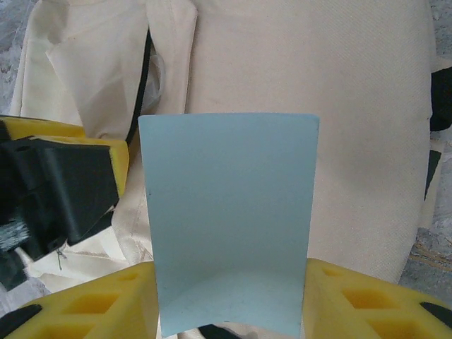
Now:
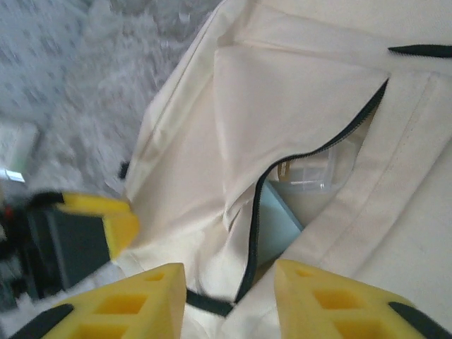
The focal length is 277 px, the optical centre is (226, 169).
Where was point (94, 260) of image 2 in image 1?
moved
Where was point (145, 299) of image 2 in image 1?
on the gripper
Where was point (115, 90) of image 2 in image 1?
hidden
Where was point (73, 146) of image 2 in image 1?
out of view
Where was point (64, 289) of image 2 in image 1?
moved
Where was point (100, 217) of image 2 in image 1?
moved
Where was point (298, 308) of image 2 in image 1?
on the gripper
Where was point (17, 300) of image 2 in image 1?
moved
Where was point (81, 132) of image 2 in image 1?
out of view
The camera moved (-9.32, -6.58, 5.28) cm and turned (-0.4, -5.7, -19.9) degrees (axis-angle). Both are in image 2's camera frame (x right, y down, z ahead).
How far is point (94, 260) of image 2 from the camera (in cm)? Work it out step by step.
Same point in image 1: it moved, so can't triangulate
Depth ≈ 20.0 cm
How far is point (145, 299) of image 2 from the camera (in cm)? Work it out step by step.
Same point in image 1: it moves with the camera, so can't triangulate
Depth ≈ 6.8 cm
